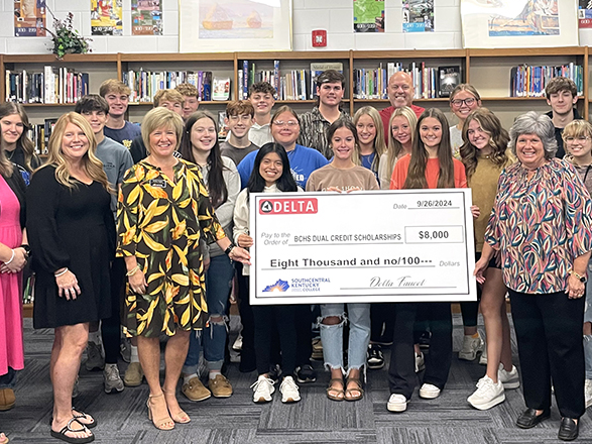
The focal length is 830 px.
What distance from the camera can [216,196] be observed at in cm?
462

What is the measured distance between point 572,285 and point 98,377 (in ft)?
9.68

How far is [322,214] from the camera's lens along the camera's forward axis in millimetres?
4507

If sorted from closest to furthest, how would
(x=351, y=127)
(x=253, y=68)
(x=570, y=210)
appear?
(x=570, y=210) → (x=351, y=127) → (x=253, y=68)

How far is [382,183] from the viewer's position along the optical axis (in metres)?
4.85

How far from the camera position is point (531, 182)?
154 inches

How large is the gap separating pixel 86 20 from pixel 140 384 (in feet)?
12.4

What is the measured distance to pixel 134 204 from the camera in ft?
13.5

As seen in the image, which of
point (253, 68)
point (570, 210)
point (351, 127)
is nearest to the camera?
point (570, 210)

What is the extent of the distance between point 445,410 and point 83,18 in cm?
492

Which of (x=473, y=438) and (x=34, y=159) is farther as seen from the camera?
(x=34, y=159)

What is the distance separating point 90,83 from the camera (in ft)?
24.5

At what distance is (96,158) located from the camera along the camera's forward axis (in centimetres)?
416

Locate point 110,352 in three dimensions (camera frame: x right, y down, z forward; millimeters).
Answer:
(-1095, 773, 4954)

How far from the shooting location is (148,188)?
13.5ft

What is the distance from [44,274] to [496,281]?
2.32 m

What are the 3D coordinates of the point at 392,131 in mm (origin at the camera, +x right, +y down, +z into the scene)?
(555, -517, 4734)

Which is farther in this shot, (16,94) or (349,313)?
(16,94)

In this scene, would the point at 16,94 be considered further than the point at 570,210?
Yes

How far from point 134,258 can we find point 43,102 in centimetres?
364

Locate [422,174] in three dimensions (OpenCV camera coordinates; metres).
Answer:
(0.69, -0.26, 4.49)

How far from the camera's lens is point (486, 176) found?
4496 millimetres

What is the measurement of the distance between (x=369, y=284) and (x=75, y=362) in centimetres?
156
